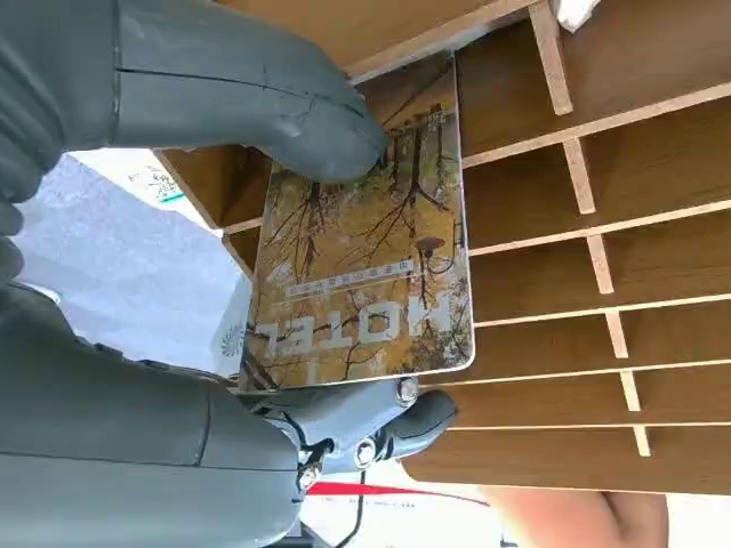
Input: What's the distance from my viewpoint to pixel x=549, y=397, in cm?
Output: That's 20.0 cm.
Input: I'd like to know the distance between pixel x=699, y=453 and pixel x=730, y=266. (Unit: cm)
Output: My estimate is 10.5 cm.
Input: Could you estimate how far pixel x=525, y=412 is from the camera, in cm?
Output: Roughly 20.2 cm.
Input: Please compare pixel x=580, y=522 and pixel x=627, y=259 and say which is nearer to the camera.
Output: Pixel x=627, y=259 is closer.
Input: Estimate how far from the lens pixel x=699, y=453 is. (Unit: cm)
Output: I'd say 19.0 cm.
